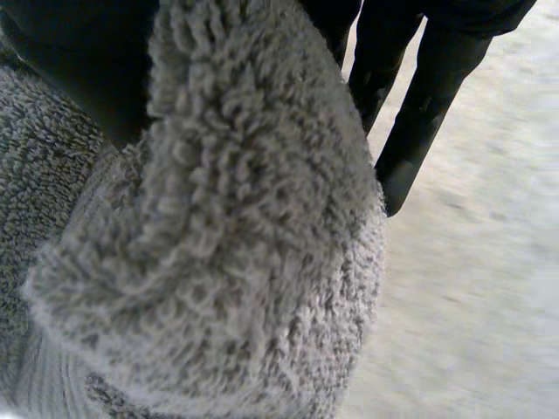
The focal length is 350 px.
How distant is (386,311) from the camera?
525mm

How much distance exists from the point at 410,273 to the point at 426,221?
8.9 cm

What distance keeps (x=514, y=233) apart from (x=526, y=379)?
211mm

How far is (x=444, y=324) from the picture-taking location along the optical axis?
1.685 feet

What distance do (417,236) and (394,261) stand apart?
0.055 meters

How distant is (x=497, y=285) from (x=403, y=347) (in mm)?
173

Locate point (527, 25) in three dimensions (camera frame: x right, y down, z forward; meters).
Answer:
(0.452, -0.327, 0.615)

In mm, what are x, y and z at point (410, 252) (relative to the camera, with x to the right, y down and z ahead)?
(212, 73, 542)

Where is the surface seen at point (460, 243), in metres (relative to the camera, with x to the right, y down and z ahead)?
(0.290, 0.057, 0.538)

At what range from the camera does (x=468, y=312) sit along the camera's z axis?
0.514m

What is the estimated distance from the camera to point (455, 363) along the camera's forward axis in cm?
50.0

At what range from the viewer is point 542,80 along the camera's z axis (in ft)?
1.932

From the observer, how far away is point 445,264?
533 millimetres

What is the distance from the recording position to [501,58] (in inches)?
23.83

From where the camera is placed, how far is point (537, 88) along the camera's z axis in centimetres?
58.6

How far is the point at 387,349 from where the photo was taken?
512mm

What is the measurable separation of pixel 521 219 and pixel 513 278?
0.096 m

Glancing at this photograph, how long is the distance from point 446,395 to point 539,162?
39.6 cm
